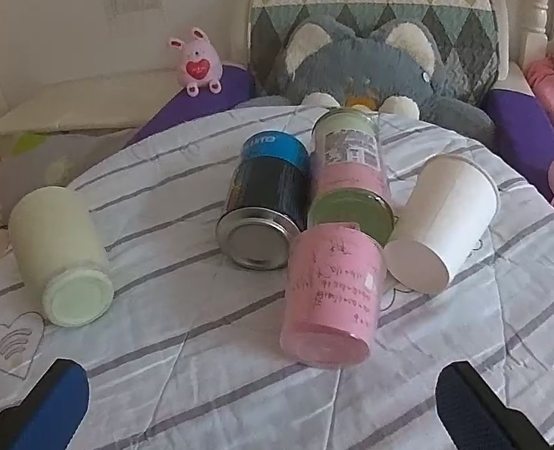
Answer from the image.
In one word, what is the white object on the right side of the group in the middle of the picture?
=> Cup
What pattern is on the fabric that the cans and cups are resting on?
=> Grey stripes on white
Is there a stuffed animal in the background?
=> Yes, there is a stuffed animal in the background.
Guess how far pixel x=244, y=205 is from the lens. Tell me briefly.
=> About 0.296 meters from the camera.
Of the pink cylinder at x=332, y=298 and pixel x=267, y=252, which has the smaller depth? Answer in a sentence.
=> The pink cylinder at x=332, y=298 is closest.
